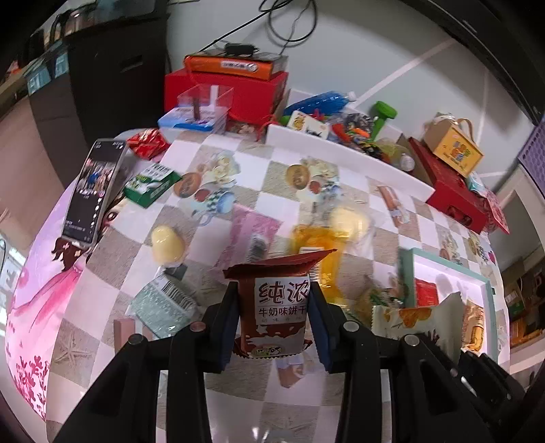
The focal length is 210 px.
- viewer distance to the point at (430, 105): 43.5 cm
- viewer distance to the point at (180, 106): 36.6 cm
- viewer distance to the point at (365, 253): 28.2 cm
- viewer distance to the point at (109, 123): 31.4 cm
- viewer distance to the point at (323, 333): 7.9 cm
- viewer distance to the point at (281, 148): 39.1 cm
